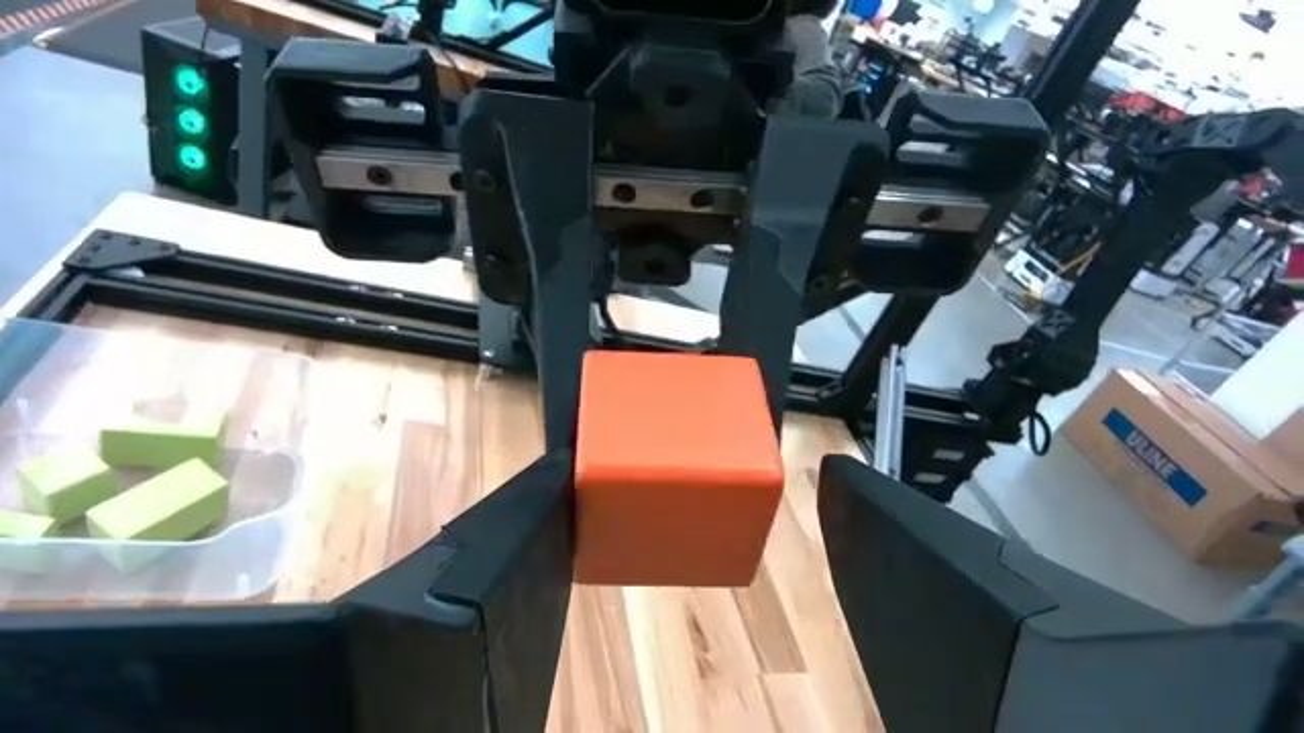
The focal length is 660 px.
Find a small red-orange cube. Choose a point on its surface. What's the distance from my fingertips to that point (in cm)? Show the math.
Where the fingertips would meet: at (717, 487), depth ~ 11.0 cm
Small red-orange cube: at (677, 444), depth ~ 10.6 cm
Forward = object depth - fingertip depth = 10.6 - 11.0 = -0.4 cm
Right of the fingertips ~ -0.7 cm
Down from the fingertips ~ -0.7 cm
Total distance = sqrt(forward**2 + right**2 + down**2) = sqrt((-0.4)**2 + (-0.7)**2 + (-0.7)**2) = 1.1 cm
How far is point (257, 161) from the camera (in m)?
1.528
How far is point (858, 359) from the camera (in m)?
0.746
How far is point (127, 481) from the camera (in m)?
0.401
